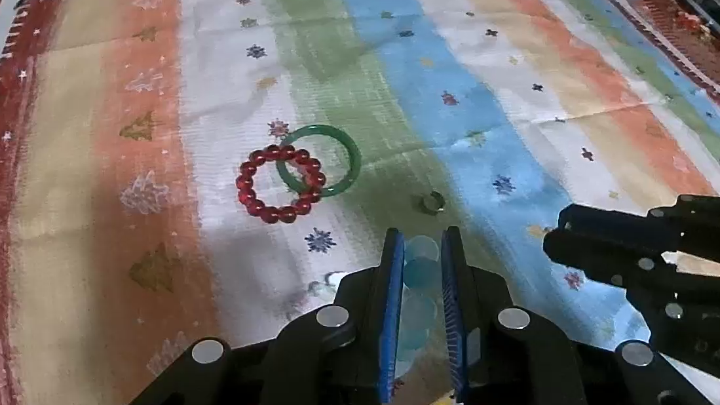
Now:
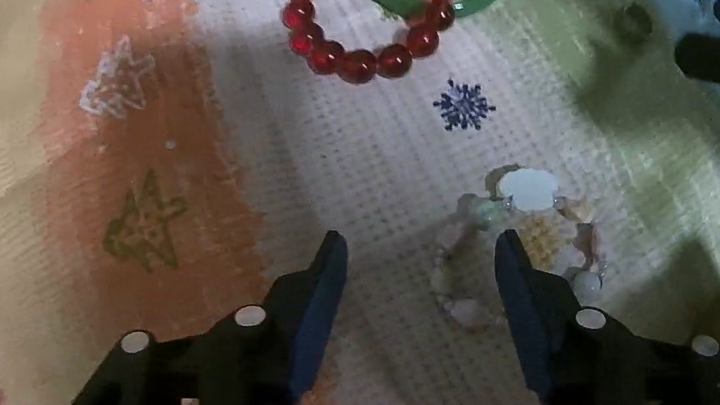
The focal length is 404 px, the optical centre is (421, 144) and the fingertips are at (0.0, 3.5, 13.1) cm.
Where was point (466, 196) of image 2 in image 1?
[313, 282]
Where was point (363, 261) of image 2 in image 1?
[261, 303]
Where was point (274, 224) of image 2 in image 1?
[221, 279]
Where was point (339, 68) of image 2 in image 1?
[261, 214]
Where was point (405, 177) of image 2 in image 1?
[286, 270]
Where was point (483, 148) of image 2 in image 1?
[325, 262]
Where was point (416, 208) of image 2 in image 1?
[289, 284]
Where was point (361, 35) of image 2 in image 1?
[275, 199]
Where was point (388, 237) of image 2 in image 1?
[274, 295]
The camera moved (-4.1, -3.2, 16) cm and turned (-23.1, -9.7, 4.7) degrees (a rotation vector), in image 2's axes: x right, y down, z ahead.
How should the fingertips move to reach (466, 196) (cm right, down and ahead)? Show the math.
Same point in image 1: (313, 282)
Lens distortion: too large to triangulate
Depth by eye ≈ 14.3 cm
Right of the camera = (x − centre x) × depth / focal length = (466 − 421) × 14.3 / 404 = 1.6 cm
Down from the camera = (y − centre y) × depth / focal length = (196 − 144) × 14.3 / 404 = 1.8 cm
From the fingertips = (right, down, depth) − fingertips = (1.6, 1.8, 14.3) − (0.0, 3.5, 13.1) = (1.6, -1.7, 1.2) cm
Between the fingers? no
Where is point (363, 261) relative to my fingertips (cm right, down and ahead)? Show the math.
Same point in image 1: (261, 303)
Lens distortion: too large to triangulate
Depth by eye ≈ 13.0 cm
Right of the camera = (x − centre x) × depth / focal length = (363 − 421) × 13.0 / 404 = -1.9 cm
Down from the camera = (y − centre y) × depth / focal length = (261 − 144) × 13.0 / 404 = 3.8 cm
From the fingertips = (right, down, depth) − fingertips = (-1.9, 3.8, 13.0) − (0.0, 3.5, 13.1) = (-1.9, 0.3, -0.1) cm
Between the fingers? yes
